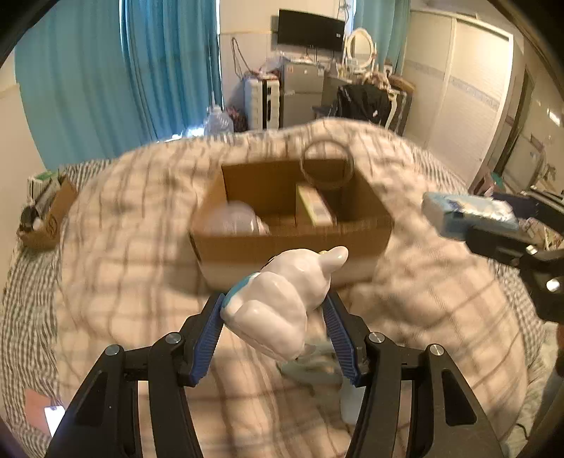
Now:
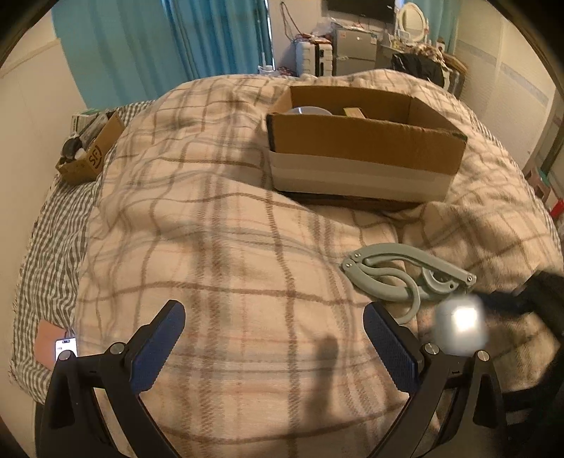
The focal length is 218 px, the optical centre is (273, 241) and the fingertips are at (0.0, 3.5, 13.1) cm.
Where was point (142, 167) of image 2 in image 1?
[93, 266]
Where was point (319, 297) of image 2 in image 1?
[248, 396]
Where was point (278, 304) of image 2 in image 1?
[212, 407]
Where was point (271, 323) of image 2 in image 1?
[209, 420]
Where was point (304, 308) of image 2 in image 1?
[236, 406]
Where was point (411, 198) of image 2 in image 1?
[338, 281]
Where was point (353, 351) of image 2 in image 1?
[282, 426]
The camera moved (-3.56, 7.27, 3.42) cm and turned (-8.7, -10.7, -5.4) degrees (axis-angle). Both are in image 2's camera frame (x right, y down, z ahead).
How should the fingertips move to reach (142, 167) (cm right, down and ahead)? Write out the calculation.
In image 1: (93, 266)
Lens distortion: too large to triangulate
Depth ≈ 22.7 cm
Right of the camera ≈ -16.6 cm
Down from the camera ≈ -9.4 cm
Offset = (right, down, depth) - fingertips = (-16.6, -9.4, 22.7) - (0.0, 3.5, 13.1) = (-16.6, -12.9, 9.6) cm
Between the fingers? no
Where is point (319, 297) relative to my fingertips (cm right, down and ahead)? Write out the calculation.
In image 1: (248, 396)
Lens distortion: too large to triangulate
Depth ≈ 14.7 cm
Right of the camera ≈ 3.2 cm
Down from the camera ≈ 4.0 cm
Offset = (right, down, depth) - fingertips = (3.2, 4.0, 14.7) - (0.0, 3.5, 13.1) = (3.2, 0.5, 1.6) cm
Between the fingers? maybe
